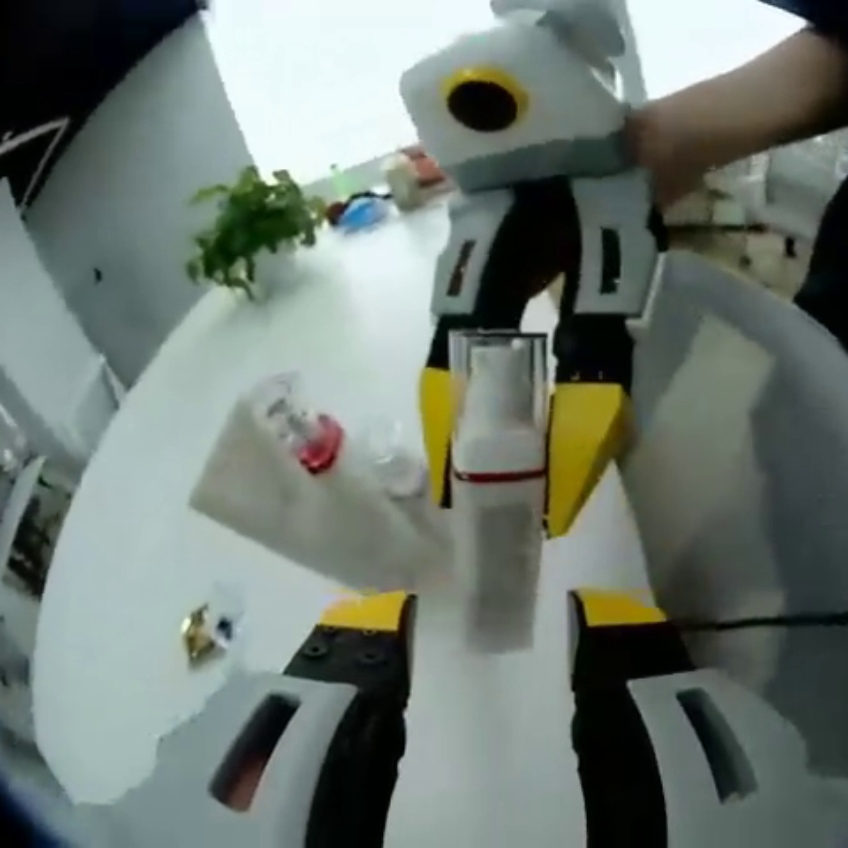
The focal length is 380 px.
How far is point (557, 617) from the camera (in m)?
0.231
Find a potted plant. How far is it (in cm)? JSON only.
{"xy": [262, 216], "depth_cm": 67.7}
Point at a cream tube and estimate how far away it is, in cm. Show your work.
Position in the image: (499, 370)
Endpoints: (451, 491), (545, 491)
Size in pixels = 545 - 451 = 94 px
Physical size ≈ 2.8 cm
Distance = focal length * physical size / size in pixels = 380 * 2.8 / 94 = 11.3 cm
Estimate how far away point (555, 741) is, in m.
0.172
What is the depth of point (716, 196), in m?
1.635
